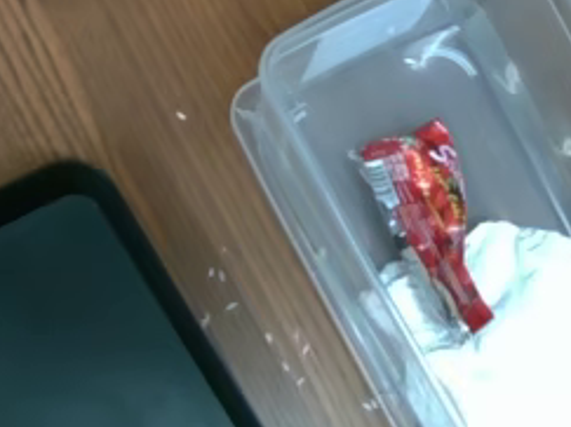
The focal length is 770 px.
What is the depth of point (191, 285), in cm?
44.2
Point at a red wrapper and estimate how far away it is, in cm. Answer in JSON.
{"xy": [410, 163], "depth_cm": 46.5}
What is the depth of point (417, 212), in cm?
46.0
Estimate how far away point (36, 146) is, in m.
0.42
